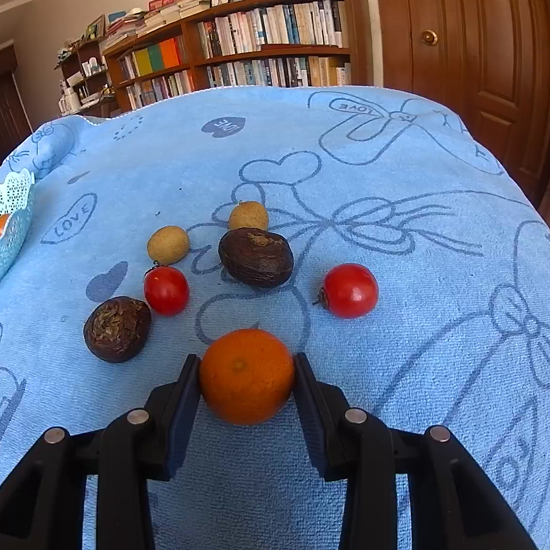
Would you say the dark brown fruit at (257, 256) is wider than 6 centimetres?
No
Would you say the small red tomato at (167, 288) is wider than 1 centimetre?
Yes
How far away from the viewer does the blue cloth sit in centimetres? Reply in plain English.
Depth: 11.5 centimetres.
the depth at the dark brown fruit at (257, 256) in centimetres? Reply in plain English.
Close to 14.8 centimetres.
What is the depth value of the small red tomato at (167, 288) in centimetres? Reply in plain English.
Roughly 14.8 centimetres.
